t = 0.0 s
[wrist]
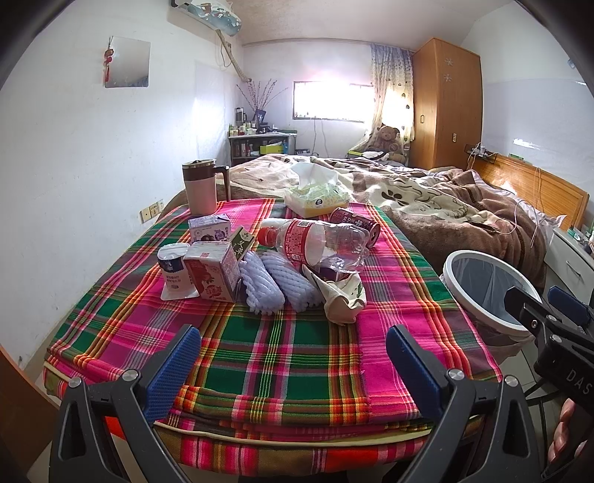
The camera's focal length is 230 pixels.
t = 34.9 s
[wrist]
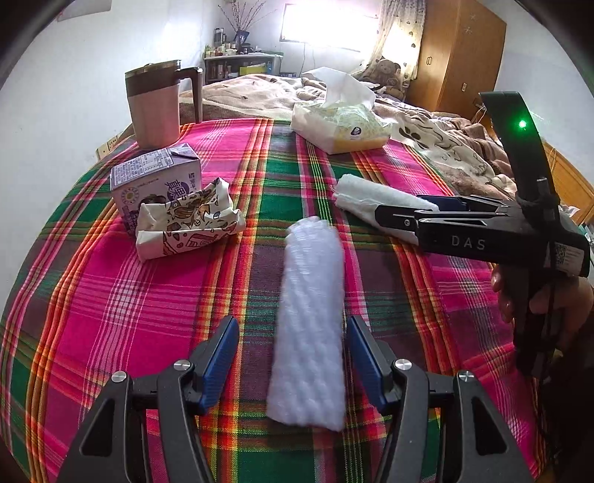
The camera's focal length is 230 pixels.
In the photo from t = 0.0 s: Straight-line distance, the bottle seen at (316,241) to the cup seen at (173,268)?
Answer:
about 18.0 centimetres
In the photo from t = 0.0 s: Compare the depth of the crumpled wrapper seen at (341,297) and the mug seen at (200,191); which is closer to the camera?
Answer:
the crumpled wrapper
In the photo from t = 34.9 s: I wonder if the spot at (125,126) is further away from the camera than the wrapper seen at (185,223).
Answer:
yes
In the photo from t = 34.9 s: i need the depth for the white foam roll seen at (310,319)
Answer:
about 11.9 centimetres
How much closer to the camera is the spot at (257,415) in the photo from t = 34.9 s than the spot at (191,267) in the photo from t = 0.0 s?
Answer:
15.1 centimetres
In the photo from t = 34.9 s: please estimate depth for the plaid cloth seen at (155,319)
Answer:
about 11.8 centimetres
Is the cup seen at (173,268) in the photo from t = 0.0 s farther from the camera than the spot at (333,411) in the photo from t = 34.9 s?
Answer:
yes
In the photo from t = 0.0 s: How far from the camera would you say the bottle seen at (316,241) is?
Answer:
about 27.7 centimetres
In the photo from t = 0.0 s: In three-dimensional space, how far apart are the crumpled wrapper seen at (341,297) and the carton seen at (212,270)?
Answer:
about 14.1 centimetres
